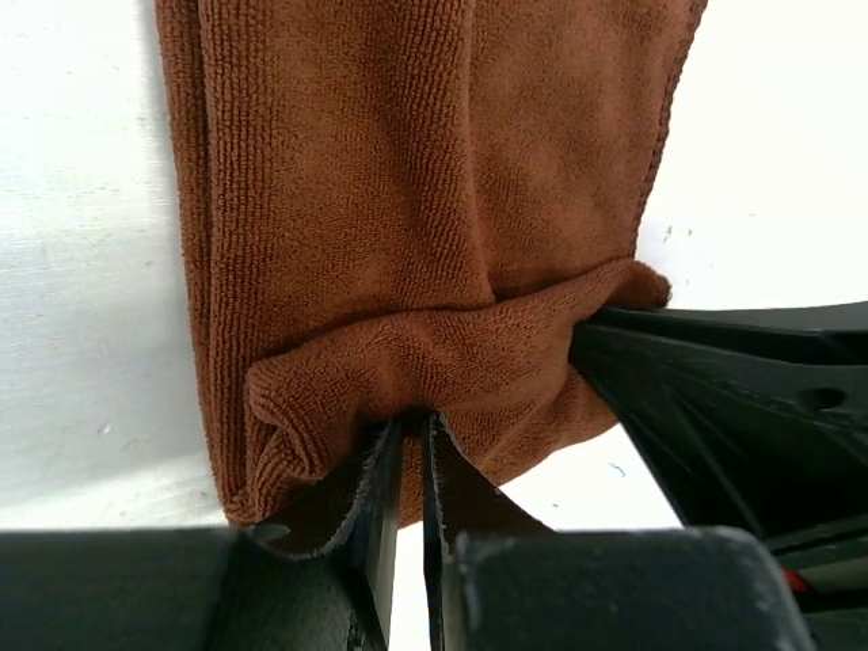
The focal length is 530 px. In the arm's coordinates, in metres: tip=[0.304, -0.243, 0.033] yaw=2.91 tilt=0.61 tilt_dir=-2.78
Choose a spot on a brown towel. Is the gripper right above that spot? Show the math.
Brown towel: pixel (417, 176)
Spot straight below the gripper: (413, 417)
Gap right in the image: about 0.004 m
Gap up in the image: about 0.066 m
Image right, in the arm's axes = (cos(yaw), sin(yaw)) = (cos(2.91), sin(2.91)) = (-0.973, 0.230)
Image up, in the arm's axes = (-sin(yaw), cos(yaw)) = (-0.230, -0.973)
Move = gap right * image right + gap up * image up = 0.004 * (-0.973, 0.230) + 0.066 * (-0.230, -0.973) = (-0.019, -0.063) m
Target = tip + move = (0.304, -0.243) + (-0.019, -0.063) = (0.285, -0.306) m
Length of the move = sqrt((-0.019)^2 + (-0.063)^2) = 0.066 m
Lined up (within 0.02 m)? 0.066 >= 0.02, so no
